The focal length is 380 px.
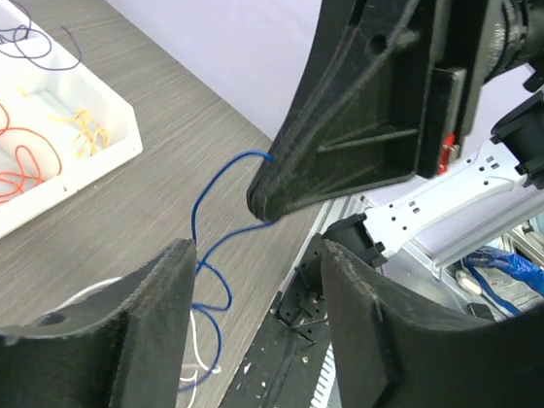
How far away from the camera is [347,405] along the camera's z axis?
10.9 cm

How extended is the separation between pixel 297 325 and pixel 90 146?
390mm

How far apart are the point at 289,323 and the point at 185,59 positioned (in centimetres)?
60.3

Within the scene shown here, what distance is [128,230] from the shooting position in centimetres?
49.4

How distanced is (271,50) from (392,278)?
50.7 centimetres

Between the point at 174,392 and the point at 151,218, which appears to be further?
the point at 151,218

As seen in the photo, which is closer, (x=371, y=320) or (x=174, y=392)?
(x=371, y=320)

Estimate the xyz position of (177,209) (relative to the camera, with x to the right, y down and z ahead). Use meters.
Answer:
(-0.139, 0.008, 0.557)

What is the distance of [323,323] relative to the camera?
0.57 m

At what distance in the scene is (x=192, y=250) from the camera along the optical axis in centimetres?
14.1

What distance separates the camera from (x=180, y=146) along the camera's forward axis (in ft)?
2.10

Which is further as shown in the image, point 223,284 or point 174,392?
point 223,284

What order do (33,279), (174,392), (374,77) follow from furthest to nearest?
(33,279), (374,77), (174,392)

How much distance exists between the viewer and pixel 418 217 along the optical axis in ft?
1.59

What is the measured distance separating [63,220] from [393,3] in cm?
44.2

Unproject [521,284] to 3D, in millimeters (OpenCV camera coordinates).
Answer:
(540, 174, 827)

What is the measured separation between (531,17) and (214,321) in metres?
0.43

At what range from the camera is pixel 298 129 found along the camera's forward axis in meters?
0.15

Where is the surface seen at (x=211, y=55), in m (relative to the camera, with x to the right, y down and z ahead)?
(-0.129, -0.314, 0.803)

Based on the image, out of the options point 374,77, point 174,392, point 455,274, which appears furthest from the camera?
point 455,274

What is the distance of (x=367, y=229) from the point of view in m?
0.51

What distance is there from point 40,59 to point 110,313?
0.54 meters

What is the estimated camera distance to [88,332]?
0.200 feet
